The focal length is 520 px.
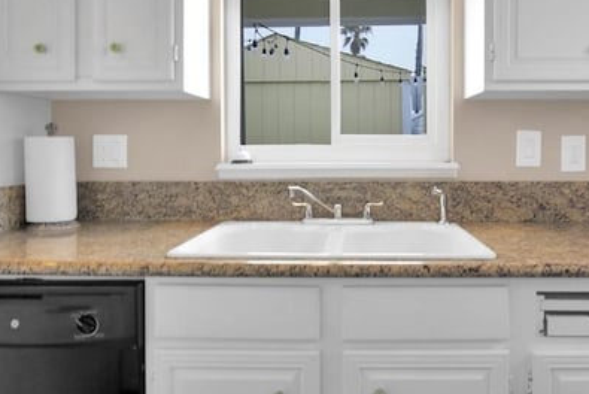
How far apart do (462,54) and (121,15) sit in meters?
1.21

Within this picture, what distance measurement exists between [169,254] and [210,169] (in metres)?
0.69

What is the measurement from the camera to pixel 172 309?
1347 mm

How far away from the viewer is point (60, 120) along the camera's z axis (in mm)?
2044

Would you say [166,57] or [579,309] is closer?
[579,309]

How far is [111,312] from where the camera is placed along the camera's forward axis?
1336 millimetres

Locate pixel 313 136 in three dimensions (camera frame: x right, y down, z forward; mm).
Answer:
(81, -247, 2084)

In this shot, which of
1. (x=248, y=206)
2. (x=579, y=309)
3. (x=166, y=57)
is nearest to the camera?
(x=579, y=309)

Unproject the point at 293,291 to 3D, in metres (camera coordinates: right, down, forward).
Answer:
(0.00, 0.24, 1.32)

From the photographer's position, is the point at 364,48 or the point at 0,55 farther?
the point at 364,48

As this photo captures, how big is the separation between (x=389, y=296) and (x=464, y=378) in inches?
11.0

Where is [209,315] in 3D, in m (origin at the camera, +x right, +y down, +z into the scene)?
(-0.21, 0.30, 1.34)

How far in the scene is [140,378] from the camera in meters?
1.36

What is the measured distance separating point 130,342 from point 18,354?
277mm

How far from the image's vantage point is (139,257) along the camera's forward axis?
139cm

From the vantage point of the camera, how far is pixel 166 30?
1642 millimetres

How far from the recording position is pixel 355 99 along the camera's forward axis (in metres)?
2.05

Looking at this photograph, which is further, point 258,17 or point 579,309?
point 258,17

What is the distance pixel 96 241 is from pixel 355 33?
4.00ft

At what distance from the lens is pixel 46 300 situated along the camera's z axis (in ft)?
4.40

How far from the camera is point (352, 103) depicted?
2.05 meters

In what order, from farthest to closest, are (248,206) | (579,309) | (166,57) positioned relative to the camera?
1. (248,206)
2. (166,57)
3. (579,309)

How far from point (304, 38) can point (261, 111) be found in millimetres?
343
